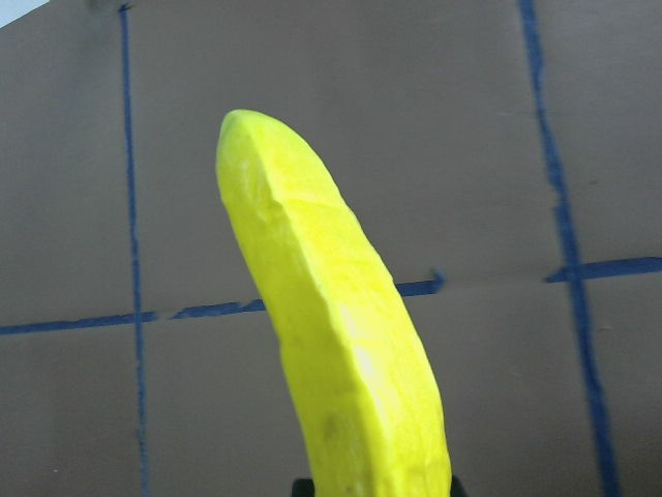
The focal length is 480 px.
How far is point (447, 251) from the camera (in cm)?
35.3
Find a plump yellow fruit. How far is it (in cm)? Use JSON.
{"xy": [364, 392], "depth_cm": 11.0}
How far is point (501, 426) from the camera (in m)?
0.327
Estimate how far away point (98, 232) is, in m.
0.518
